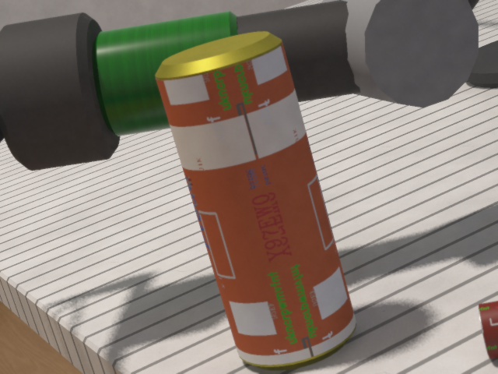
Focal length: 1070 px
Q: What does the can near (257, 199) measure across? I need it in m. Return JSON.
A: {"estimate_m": 0.052}
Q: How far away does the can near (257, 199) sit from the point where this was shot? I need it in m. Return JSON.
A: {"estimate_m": 0.419}
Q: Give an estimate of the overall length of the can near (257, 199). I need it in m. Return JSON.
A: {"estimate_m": 0.139}
